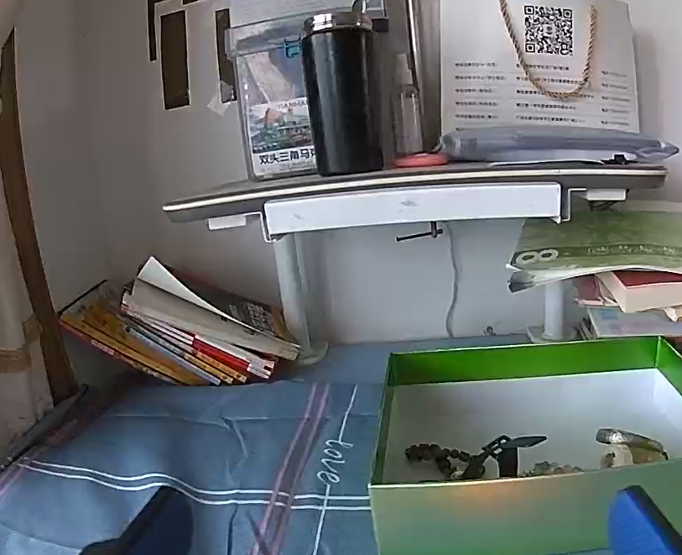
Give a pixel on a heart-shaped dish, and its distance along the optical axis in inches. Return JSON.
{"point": null, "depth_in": null}
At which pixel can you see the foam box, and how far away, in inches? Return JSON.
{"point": null, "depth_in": null}
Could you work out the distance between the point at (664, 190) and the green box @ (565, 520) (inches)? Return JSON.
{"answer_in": 22.3}
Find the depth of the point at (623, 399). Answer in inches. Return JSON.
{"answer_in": 17.5}
